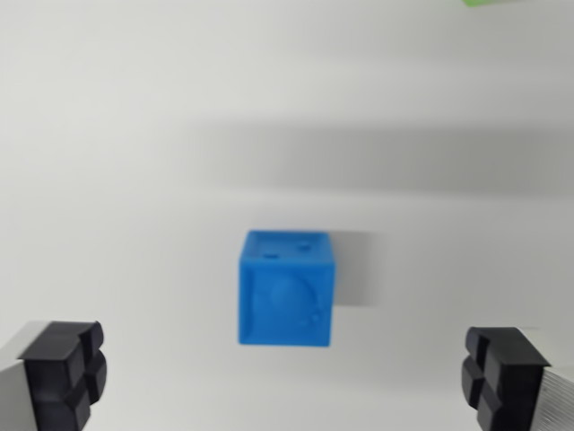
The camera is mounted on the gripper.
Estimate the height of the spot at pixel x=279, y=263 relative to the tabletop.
5.2 cm.
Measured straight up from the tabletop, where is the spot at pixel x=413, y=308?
0.0 cm.
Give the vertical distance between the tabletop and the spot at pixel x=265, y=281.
5.2 cm.
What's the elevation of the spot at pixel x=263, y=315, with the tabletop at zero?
5.2 cm.
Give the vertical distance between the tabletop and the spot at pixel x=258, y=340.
5.3 cm.
